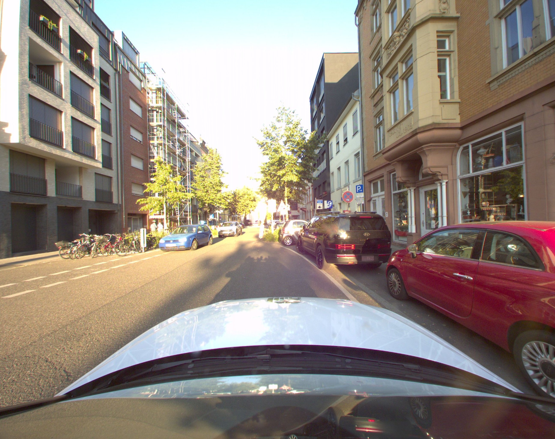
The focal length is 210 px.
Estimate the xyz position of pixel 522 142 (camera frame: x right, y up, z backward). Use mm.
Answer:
(6347, 1959, -5464)

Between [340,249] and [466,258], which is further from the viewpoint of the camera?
[340,249]

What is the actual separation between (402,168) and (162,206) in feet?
52.3

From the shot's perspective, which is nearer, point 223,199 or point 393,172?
point 393,172

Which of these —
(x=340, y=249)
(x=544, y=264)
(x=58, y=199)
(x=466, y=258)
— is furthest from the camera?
(x=58, y=199)

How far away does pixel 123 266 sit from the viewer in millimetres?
7699

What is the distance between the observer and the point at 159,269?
6771 millimetres

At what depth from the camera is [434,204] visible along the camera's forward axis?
897cm

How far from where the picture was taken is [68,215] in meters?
14.4

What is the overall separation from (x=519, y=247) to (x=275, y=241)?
13.3 m

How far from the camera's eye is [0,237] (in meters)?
10.4

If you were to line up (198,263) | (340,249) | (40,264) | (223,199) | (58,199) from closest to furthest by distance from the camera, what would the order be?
1. (340,249)
2. (198,263)
3. (40,264)
4. (58,199)
5. (223,199)

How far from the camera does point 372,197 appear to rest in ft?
45.6

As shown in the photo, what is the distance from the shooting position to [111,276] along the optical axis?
6281 millimetres

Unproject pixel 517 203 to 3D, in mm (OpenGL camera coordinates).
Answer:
(6781, 421, -5967)

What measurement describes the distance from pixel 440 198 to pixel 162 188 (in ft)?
55.4

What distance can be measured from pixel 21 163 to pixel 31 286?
10.7 metres

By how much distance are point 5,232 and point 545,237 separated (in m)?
18.6

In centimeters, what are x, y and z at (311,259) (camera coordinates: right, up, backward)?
(112, -153, -783)

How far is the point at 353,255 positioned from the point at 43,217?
17.9 meters

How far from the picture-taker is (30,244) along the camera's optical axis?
478 inches

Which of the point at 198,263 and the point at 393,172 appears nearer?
the point at 198,263

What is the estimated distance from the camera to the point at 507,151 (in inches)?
239
